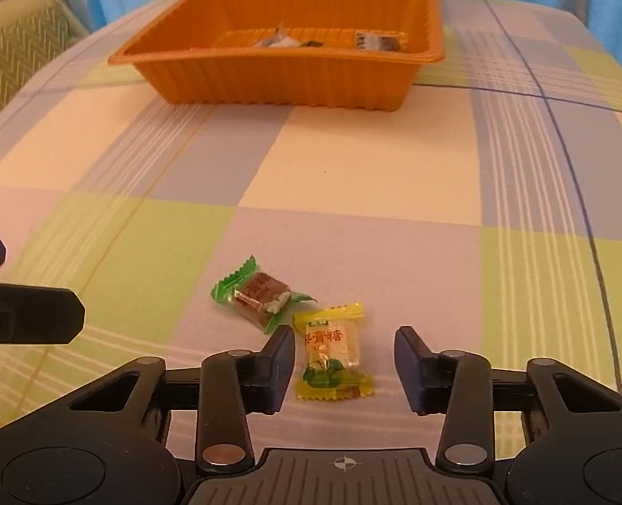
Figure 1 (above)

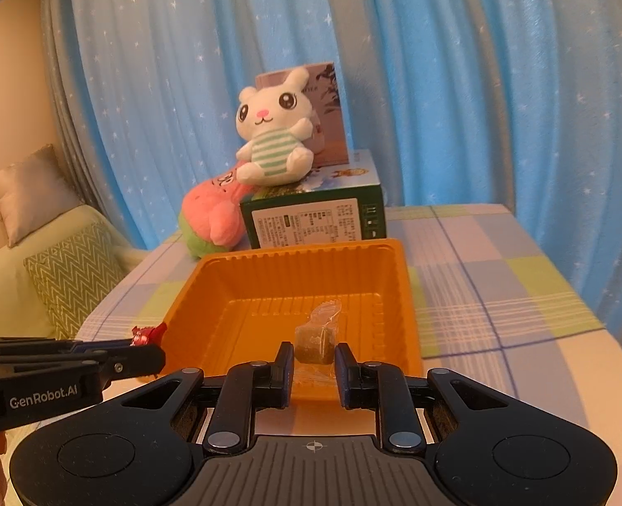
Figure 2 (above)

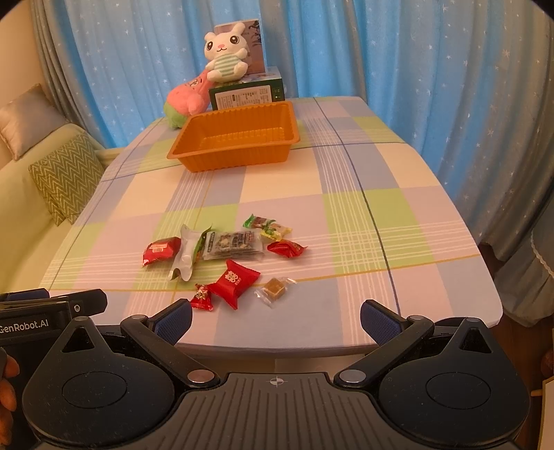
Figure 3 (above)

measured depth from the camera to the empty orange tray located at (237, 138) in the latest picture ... 0.628 m
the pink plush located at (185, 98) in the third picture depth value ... 0.682 m
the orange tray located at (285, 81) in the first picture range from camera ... 0.303 m
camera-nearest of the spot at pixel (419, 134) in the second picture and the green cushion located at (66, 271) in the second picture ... the spot at pixel (419, 134) in the second picture
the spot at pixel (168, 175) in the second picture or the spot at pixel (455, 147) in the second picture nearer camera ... the spot at pixel (455, 147) in the second picture
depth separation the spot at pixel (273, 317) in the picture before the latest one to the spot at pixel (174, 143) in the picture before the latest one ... 0.554 m
